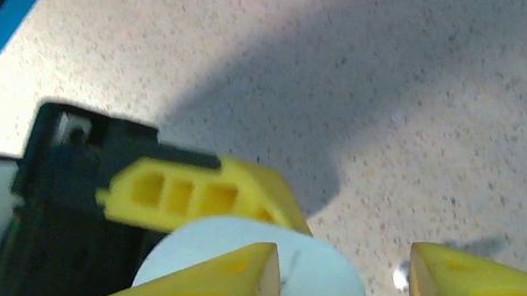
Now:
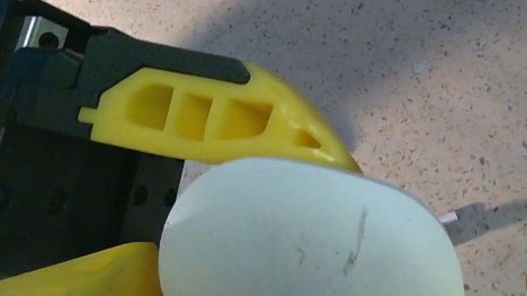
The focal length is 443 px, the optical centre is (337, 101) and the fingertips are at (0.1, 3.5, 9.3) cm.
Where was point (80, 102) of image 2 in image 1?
[97, 187]
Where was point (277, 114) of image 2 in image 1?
[241, 196]
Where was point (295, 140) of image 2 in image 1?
[254, 214]
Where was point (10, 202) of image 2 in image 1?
[46, 262]
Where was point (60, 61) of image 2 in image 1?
[83, 156]
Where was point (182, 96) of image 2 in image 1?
[171, 181]
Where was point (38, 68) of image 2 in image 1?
[68, 161]
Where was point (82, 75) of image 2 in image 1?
[99, 166]
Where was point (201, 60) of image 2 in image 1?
[185, 153]
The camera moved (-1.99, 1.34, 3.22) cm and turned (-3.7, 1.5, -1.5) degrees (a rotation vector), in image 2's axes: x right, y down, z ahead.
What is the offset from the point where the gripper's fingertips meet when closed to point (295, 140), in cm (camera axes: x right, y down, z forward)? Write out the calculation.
Same point in image 1: (254, 214)
Lens distortion: small
Without the rotation = (254, 214) rotated by (3.7, -1.5, 1.5) degrees = (241, 182)
Shift in x = 241 − 295 = -54 px
Pixels from centre = 241 − 337 = -96 px
Depth = (focal length × move right − pixels from centre × move ahead) / shift = (443 × (-1.99) − (-96) × 3.22) / (-54) = (-881.57 − (-309.12)) / (-54) = -572.45 / (-54) = 10.6 cm
Right of the camera = (x − centre x) × depth / focal length = (295 − 337) × 10.6 / 443 = -1.0 cm
Down from the camera = (y − centre y) × depth / focal length = (140 − 101) × 10.6 / 443 = 0.9 cm
Offset = (right, down, depth) − fingertips = (-1.0, 0.9, 10.6) − (0.1, 3.5, 9.3) = (-1.1, -2.6, 1.3) cm
Would closing now pinch that exact spot? no
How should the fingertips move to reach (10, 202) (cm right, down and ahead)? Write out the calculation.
Same point in image 1: (46, 262)
Lens distortion: too large to triangulate
Estimated depth ≈ 10.6 cm
Right of the camera = (x − centre x) × depth / focal length = (10 − 337) × 10.6 / 443 = -7.8 cm
Down from the camera = (y − centre y) × depth / focal length = (202 − 101) × 10.6 / 443 = 2.4 cm
Offset = (right, down, depth) − fingertips = (-7.8, 2.4, 10.6) − (0.1, 3.5, 9.3) = (-7.9, -1.1, 1.3) cm
Would closing now pinch that exact spot? no
